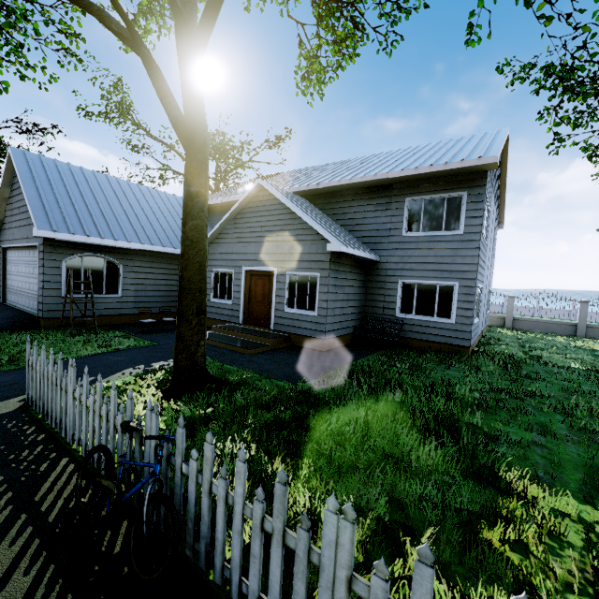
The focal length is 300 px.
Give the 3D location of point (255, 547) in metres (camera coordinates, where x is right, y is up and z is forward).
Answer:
(-0.31, -1.73, 2.09)

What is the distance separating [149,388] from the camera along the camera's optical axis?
574cm

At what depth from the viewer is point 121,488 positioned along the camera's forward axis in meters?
3.24

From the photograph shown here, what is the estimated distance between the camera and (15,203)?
12.0 meters

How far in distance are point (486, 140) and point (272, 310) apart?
10539 millimetres

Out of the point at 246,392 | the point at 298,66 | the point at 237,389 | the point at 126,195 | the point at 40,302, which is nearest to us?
the point at 246,392

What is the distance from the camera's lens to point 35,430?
4.30 meters

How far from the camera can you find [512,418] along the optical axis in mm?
5332

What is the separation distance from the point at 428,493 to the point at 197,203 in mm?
5690

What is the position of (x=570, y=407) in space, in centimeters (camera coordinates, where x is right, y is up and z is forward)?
(549, -219, 607)

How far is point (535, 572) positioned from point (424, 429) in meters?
2.00

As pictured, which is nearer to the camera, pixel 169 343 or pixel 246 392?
pixel 246 392

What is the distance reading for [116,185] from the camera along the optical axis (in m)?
14.0

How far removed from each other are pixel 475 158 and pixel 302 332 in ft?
25.2

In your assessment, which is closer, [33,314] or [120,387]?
[120,387]

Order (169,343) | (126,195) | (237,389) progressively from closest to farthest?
(237,389), (169,343), (126,195)

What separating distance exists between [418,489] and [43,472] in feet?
13.9

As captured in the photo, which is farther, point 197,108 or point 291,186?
point 291,186

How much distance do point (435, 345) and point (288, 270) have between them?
228 inches

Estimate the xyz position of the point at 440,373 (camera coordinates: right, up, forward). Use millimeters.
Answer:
(3687, -1948, 7840)

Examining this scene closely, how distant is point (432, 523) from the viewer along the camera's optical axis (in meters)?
2.94

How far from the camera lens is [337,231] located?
10.5m

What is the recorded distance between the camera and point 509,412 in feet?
18.5
